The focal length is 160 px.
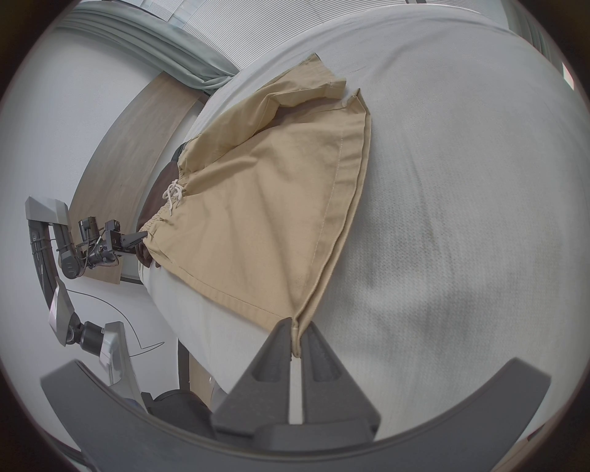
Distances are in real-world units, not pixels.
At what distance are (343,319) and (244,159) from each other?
0.710ft

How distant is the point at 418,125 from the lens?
0.099m

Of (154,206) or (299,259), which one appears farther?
(154,206)

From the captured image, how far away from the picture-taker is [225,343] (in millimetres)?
155

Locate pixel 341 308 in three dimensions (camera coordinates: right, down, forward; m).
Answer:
(0.033, 0.051, 0.103)

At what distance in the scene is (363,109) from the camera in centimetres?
12.4

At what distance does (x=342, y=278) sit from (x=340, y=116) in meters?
0.156

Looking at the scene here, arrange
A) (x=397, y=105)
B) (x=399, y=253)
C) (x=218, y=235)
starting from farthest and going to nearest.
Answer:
(x=218, y=235)
(x=397, y=105)
(x=399, y=253)

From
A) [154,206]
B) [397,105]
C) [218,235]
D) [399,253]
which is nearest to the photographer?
[399,253]

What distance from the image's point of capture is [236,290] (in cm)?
14.7

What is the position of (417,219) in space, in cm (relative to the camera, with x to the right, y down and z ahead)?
(8.2, -1.1, 9.0)

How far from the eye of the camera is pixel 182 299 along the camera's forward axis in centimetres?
24.0

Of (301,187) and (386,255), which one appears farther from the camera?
(301,187)

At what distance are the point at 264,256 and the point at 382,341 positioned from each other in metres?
0.111

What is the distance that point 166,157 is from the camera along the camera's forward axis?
0.799 metres

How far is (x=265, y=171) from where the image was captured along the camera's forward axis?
167mm

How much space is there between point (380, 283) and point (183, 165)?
421mm

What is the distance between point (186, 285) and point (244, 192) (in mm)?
199

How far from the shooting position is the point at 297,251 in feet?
0.394

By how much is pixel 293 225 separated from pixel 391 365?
0.405ft

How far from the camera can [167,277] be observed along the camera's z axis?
0.315 metres

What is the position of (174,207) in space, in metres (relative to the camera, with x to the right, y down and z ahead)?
(-0.282, -0.069, 0.317)

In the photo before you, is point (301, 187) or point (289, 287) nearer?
point (289, 287)
